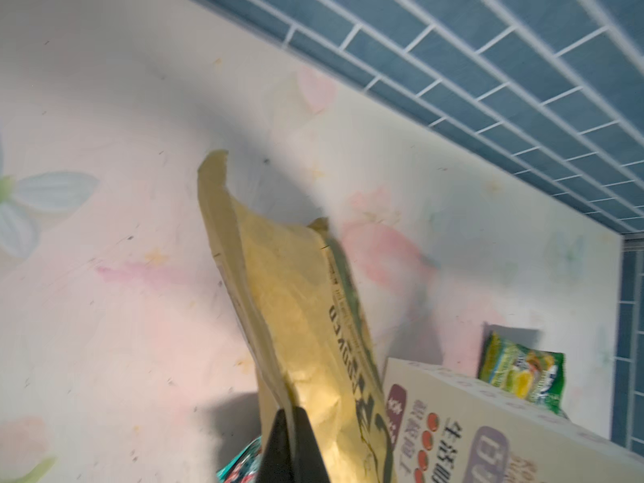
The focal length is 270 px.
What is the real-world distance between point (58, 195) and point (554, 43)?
0.492 meters

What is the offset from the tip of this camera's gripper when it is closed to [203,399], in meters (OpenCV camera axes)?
(-0.107, 0.090, 0.161)

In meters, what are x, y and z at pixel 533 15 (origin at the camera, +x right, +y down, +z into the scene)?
(0.193, -0.195, 0.298)

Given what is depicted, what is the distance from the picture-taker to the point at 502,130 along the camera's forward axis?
1.488ft

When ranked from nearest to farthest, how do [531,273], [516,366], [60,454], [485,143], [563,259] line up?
[60,454], [516,366], [485,143], [531,273], [563,259]

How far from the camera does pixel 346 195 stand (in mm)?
354

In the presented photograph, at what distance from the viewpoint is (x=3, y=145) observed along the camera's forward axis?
19.8 cm

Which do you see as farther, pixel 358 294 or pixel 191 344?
pixel 358 294

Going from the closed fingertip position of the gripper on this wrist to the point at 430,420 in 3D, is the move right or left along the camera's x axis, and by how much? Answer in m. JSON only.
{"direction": "right", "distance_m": 0.119}

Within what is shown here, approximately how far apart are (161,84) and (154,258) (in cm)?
16.0

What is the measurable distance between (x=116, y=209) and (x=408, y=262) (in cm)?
35.3

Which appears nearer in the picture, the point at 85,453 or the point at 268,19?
the point at 85,453

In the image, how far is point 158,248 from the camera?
0.245m

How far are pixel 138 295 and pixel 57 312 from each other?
62 mm

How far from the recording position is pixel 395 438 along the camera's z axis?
298 mm

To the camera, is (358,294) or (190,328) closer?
(190,328)

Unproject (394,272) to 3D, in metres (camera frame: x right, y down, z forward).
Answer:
(0.095, 0.042, 0.381)

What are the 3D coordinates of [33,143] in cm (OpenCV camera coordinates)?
(-24.4, -7.8, 20.7)

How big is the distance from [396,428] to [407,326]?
123mm

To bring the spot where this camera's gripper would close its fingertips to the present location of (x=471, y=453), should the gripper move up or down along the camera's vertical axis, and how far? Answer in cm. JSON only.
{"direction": "down", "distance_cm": 10.6}

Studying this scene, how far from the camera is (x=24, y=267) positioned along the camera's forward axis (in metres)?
0.195

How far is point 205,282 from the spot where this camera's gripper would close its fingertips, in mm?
205

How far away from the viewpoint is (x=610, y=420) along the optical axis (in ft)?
2.094

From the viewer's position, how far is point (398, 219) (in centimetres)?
39.2

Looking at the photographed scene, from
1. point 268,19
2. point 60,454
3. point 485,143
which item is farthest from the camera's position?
point 485,143

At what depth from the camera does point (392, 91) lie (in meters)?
0.409
